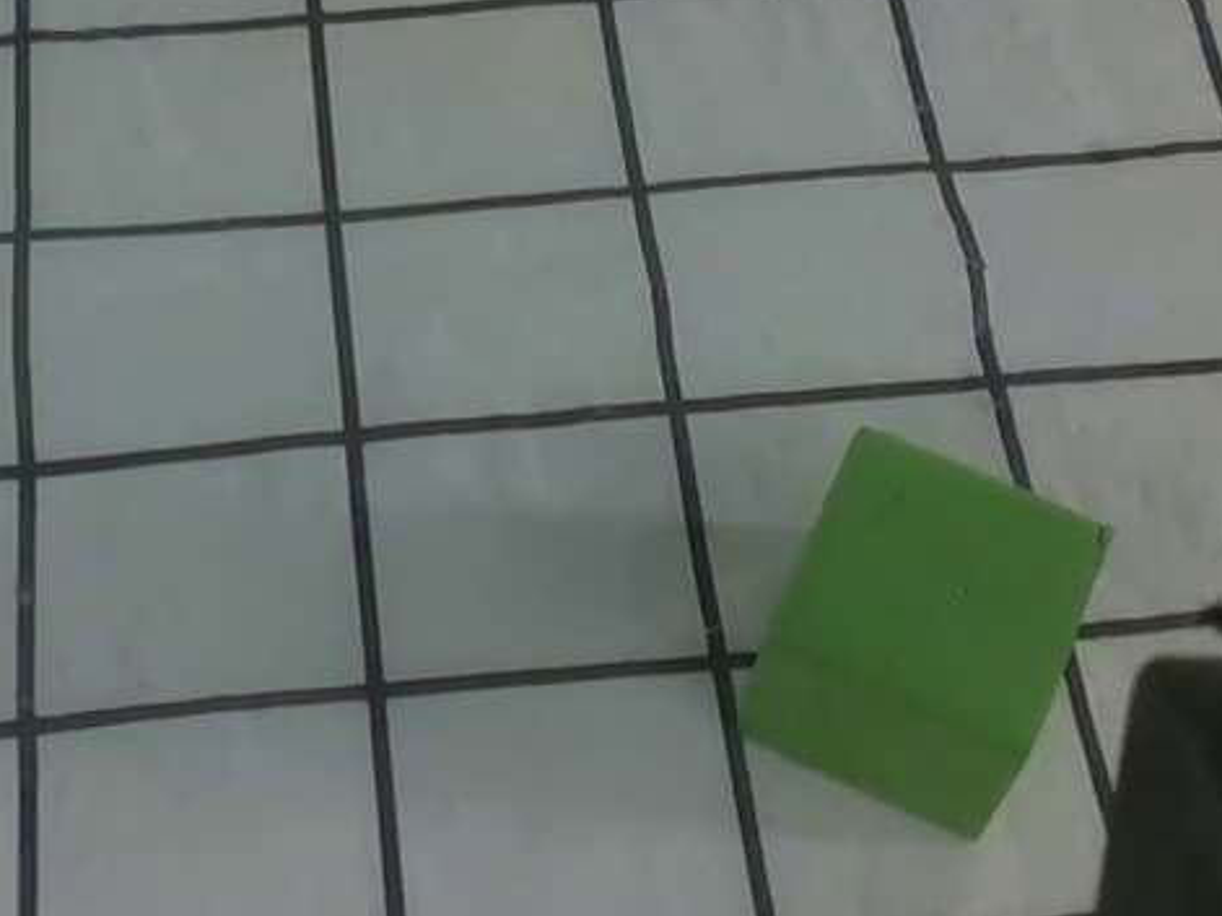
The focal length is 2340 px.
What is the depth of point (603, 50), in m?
0.382
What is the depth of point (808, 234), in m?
0.362
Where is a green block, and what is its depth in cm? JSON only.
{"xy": [914, 655], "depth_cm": 28.9}
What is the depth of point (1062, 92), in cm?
37.7
